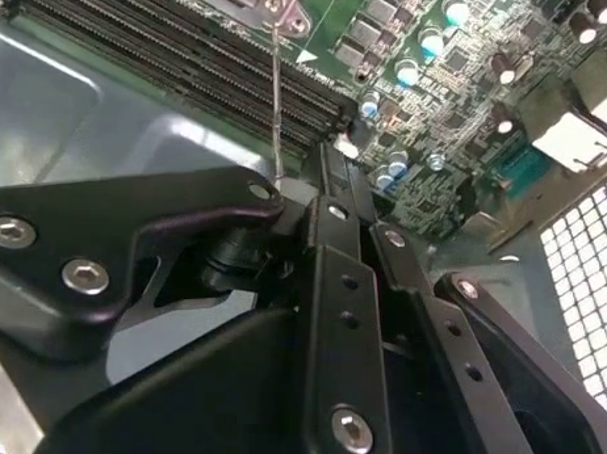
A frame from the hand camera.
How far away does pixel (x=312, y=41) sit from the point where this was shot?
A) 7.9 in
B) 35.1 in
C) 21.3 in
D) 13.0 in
A
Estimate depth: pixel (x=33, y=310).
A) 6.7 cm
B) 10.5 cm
A
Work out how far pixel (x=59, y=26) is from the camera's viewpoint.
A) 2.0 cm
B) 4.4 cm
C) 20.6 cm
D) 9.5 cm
C
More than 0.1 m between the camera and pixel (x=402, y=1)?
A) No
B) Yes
B
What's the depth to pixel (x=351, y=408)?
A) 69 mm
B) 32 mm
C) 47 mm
A
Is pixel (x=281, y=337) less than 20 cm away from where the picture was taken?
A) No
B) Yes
B
